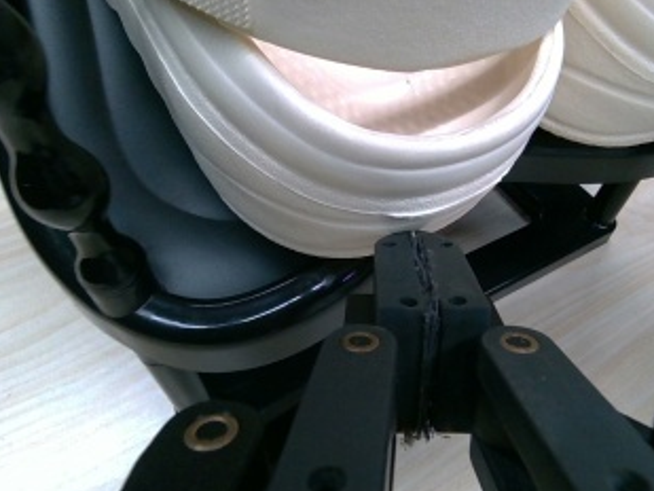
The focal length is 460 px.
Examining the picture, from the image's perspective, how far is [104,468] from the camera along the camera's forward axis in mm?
205

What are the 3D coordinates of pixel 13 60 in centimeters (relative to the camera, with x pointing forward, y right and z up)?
(7.7, -4.9, 2.9)

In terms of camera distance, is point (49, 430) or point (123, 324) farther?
point (49, 430)

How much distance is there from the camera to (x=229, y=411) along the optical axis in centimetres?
6.6

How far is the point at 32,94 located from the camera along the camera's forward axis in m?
0.082

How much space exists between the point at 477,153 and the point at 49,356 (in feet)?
0.754

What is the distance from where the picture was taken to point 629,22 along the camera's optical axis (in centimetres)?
11.4

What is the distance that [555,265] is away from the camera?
258mm

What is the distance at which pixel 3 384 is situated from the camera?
9.04 inches

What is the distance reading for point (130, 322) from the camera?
12.7 centimetres

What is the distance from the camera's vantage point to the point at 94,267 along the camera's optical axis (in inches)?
4.56

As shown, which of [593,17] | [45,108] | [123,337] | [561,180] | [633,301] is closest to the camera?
[45,108]

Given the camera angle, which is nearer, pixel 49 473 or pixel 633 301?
pixel 49 473

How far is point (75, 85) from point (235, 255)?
65mm

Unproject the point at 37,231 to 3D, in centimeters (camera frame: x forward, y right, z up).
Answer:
(12.9, -7.6, 0.4)

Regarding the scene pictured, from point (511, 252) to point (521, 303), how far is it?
0.098ft

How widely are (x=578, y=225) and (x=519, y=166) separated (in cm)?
13.3

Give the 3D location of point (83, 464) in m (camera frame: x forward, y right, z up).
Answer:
(0.206, -0.103, -0.094)

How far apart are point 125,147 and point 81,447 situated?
144 mm

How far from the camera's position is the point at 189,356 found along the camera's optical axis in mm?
130

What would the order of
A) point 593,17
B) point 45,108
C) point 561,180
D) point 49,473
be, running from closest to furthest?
point 45,108 → point 593,17 → point 561,180 → point 49,473

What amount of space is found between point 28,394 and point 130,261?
0.154m

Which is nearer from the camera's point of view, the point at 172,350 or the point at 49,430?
the point at 172,350
